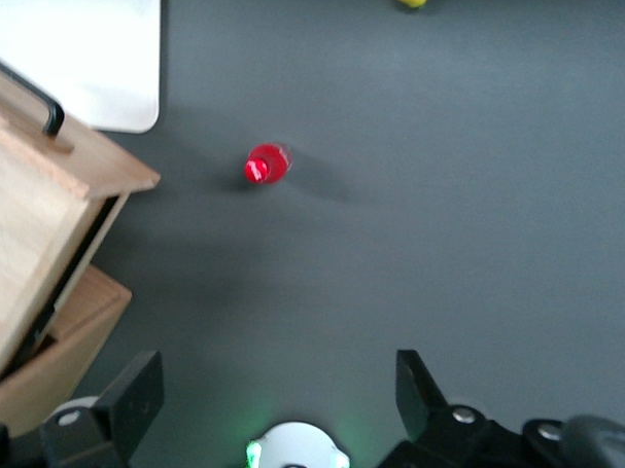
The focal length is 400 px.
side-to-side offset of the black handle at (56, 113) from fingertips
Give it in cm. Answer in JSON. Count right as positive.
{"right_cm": -21.8}
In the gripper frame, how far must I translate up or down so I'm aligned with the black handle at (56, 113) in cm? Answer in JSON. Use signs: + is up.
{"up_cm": 12.6}
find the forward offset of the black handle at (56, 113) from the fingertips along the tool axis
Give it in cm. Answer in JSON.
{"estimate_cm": 22.6}
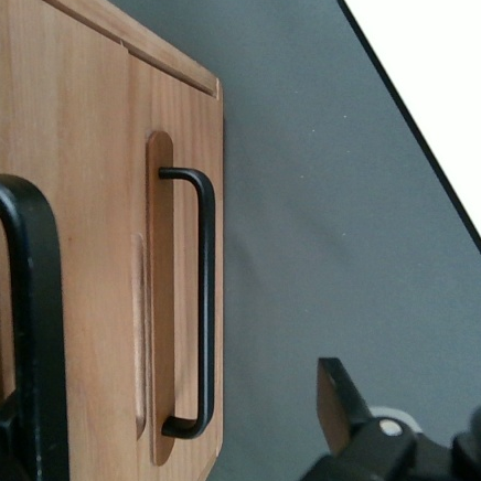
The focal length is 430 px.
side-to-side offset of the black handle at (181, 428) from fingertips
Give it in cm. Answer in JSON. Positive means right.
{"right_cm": -1.2}
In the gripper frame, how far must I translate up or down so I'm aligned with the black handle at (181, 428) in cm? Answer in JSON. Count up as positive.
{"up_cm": -9.4}
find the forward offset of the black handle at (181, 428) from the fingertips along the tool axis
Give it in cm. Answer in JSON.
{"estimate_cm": 10.5}
